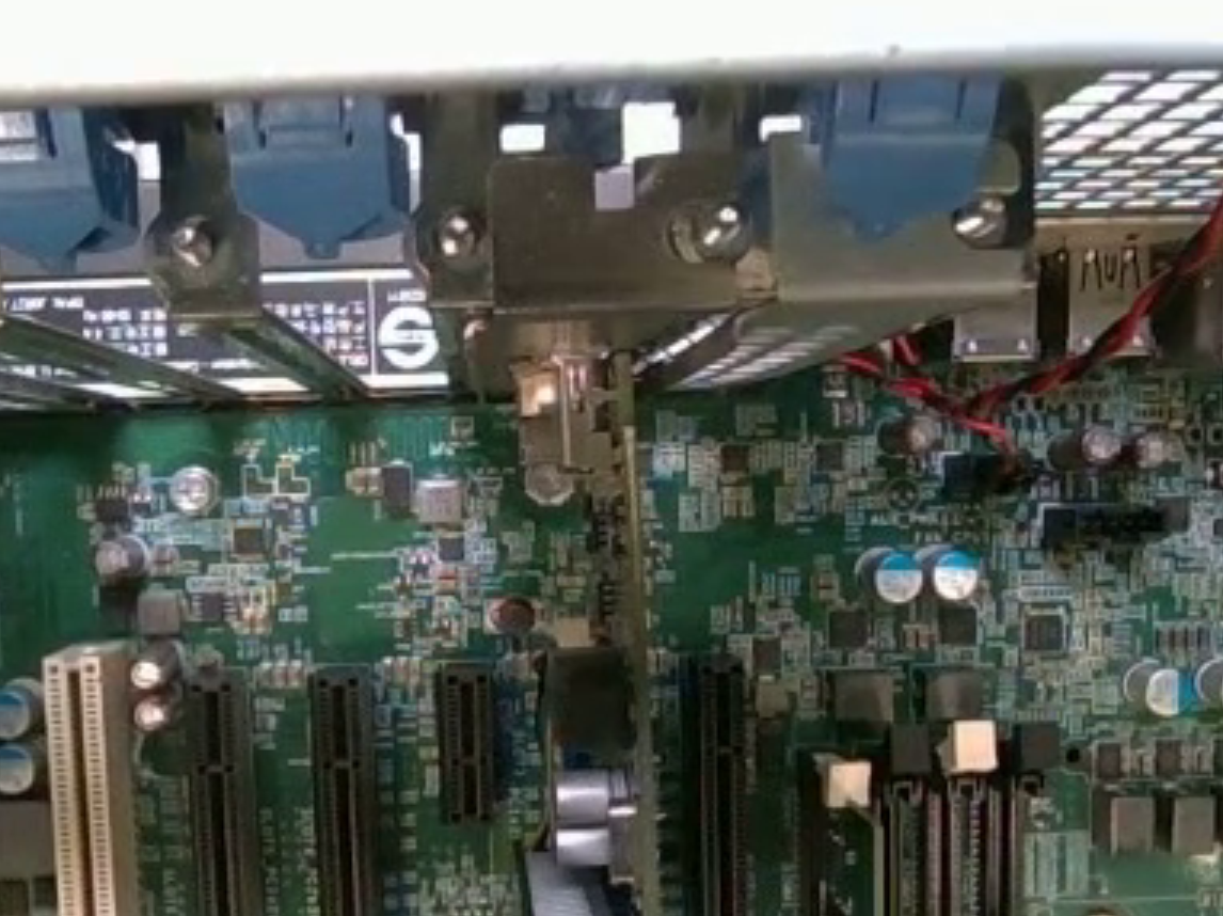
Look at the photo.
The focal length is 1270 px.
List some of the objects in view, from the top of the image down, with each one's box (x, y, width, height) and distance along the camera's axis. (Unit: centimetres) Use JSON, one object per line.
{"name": "blue plastic clip", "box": [807, 77, 195, 163], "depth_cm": 8.5}
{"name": "blue plastic clip", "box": [221, 96, 189, 163], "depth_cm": 8.5}
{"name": "cylindrical capacitor", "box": [1047, 423, 77, 48], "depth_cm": 19.7}
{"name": "cylindrical capacitor", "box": [855, 548, 70, 57], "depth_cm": 20.3}
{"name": "cylindrical capacitor", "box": [1121, 660, 60, 57], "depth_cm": 20.5}
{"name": "black PCI slot", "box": [435, 660, 64, 163], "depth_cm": 20.8}

